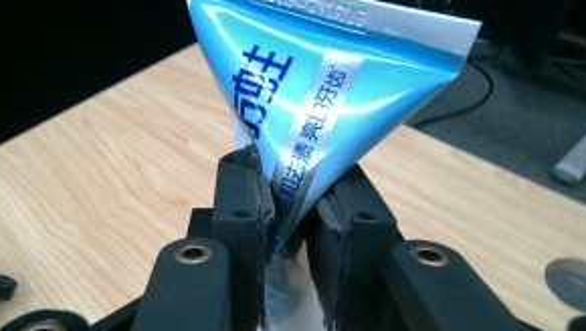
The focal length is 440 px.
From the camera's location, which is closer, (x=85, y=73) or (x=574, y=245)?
(x=574, y=245)

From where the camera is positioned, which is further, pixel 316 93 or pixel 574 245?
pixel 574 245

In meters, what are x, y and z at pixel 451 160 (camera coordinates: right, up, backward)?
(0.155, 0.005, -0.454)

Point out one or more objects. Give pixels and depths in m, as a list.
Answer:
- round grey disc (582, 285): 0.353 m
- tube (326, 112): 0.088 m

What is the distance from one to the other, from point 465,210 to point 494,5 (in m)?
1.418

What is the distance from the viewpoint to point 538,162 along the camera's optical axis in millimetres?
1319

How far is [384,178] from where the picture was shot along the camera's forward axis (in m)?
0.439

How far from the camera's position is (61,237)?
0.393 meters

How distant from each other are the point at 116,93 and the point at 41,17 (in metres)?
0.427

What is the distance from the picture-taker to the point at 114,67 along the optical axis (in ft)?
3.301

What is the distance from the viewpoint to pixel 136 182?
17.41 inches

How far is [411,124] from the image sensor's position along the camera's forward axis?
4.787 ft

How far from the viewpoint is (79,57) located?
36.31 inches

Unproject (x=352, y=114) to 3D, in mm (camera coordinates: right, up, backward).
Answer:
(11, 10, -87)

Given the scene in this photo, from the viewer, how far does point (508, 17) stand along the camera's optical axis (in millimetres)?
1513

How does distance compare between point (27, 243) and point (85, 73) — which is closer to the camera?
point (27, 243)

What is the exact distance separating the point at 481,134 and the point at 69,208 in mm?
1286

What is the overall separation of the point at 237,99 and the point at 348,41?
2.6 cm
